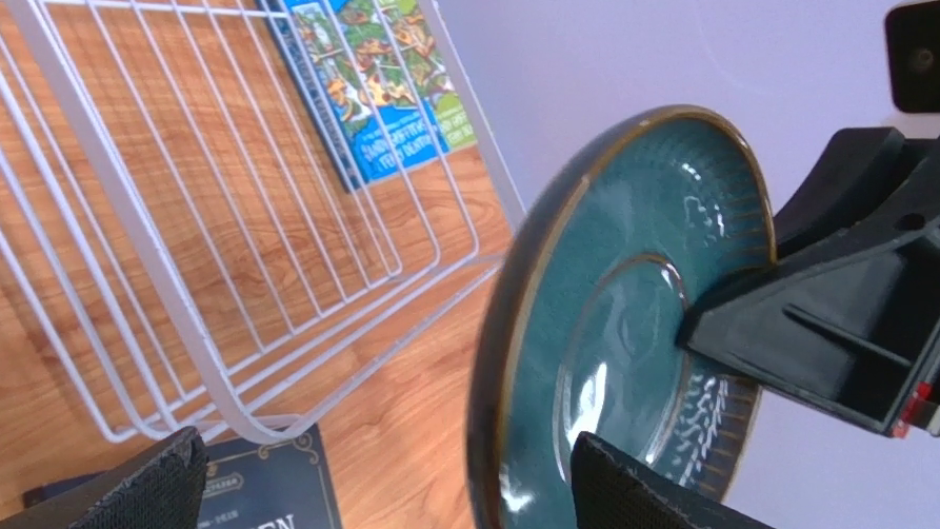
The rack seen at (232, 273) stays put; if you carried the dark teal-grey plate seen at (647, 222) there, would you move it right or left across the image?
1) right
2) left
=> 2
The dark teal-grey plate seen at (647, 222) stays put; to reach it, must the rack seen at (232, 273) move farther from the camera or closer to it?
1) farther
2) closer
=> 2
